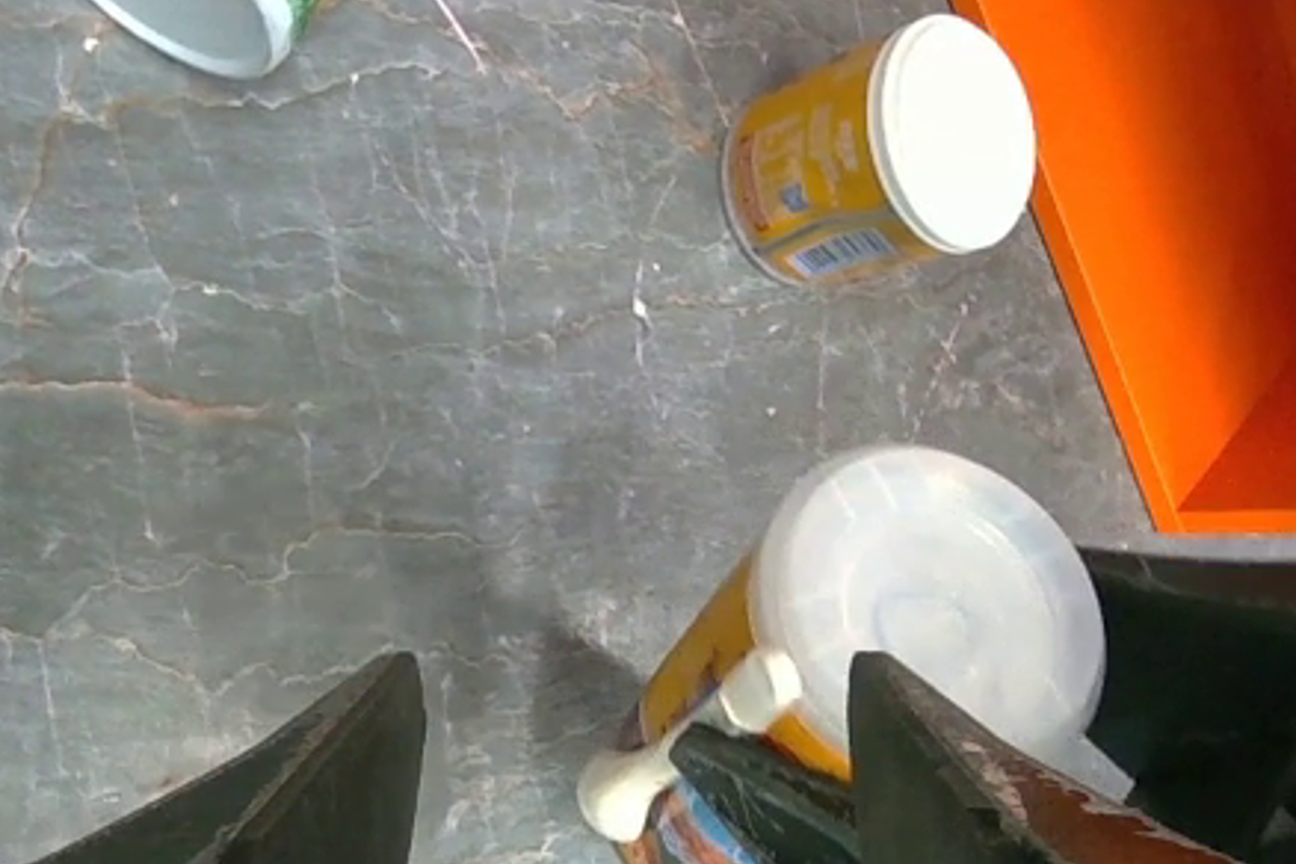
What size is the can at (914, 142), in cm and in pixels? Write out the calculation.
True size ≈ 9.5 cm
Edge pixels: (723, 190), (1030, 113)
Apparent size = √((1030 - 723)² + (190 - 113)²) = 317 px
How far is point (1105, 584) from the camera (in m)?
0.224
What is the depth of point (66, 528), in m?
0.256
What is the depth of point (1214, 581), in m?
0.214
